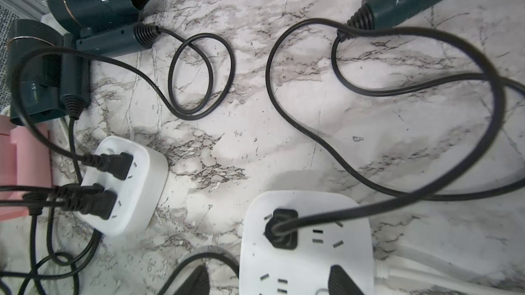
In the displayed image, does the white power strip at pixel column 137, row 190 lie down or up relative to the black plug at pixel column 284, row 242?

up

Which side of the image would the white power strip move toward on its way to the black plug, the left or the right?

right

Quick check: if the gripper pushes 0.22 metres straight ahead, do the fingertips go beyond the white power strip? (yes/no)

yes

